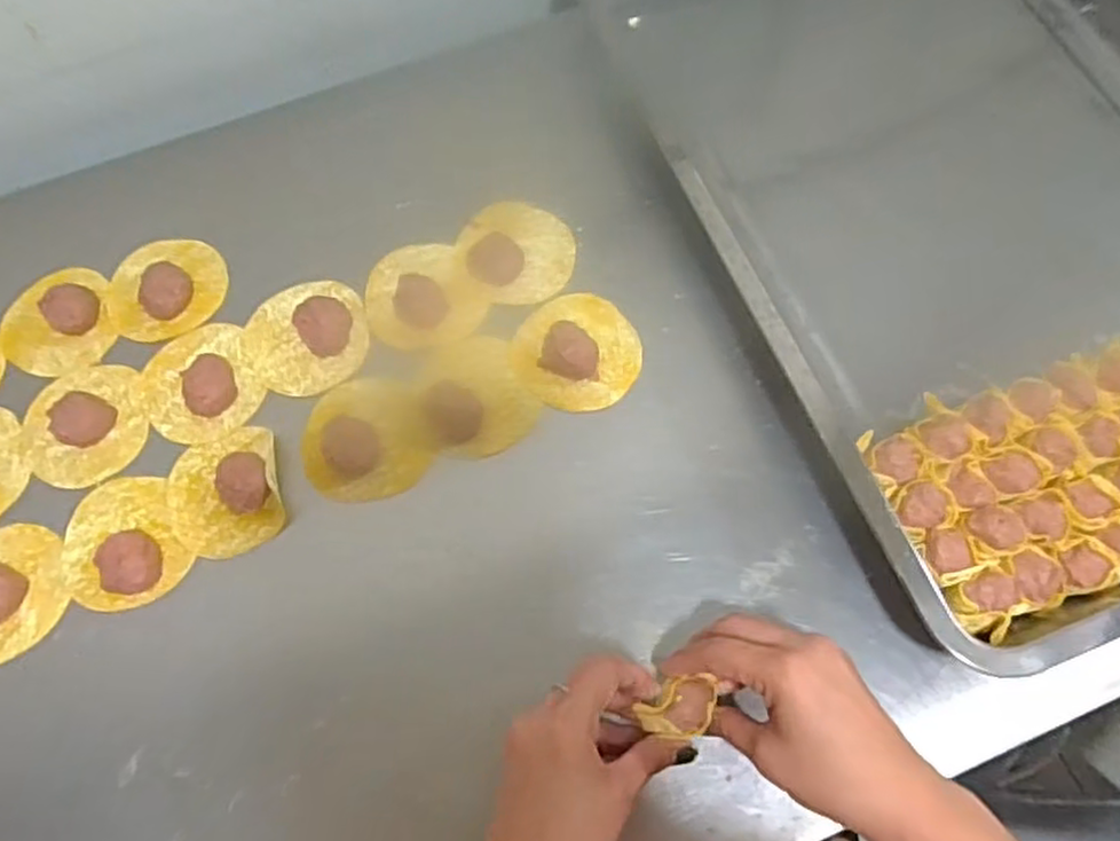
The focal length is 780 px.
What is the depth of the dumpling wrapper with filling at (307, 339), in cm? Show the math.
Edges: (245, 339), (370, 339)
Actual size ≈ 8.4 cm
Size in pixels = 370 − 245 = 125 px
Depth = focal length × actual size ÷ size in pixels = 780 × 8.4 ÷ 125 = 52.4 cm
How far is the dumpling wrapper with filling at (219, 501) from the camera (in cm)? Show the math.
Edges: (227, 434), (227, 558)
Actual size ≈ 7.6 cm
Size in pixels = 558 − 434 = 124 px
Depth = focal length × actual size ÷ size in pixels = 780 × 7.6 ÷ 124 = 47.8 cm
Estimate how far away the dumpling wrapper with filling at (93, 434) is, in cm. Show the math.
Edges: (23, 426), (149, 426)
Actual size ≈ 8.2 cm
Size in pixels = 149 − 23 = 126 px
Depth = focal length × actual size ÷ size in pixels = 780 × 8.2 ÷ 126 = 50.8 cm
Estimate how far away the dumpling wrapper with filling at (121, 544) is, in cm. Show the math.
Edges: (129, 477), (129, 609)
Actual size ≈ 8.0 cm
Size in pixels = 609 − 477 = 132 px
Depth = focal length × actual size ÷ size in pixels = 780 × 8.0 ÷ 132 = 47.3 cm
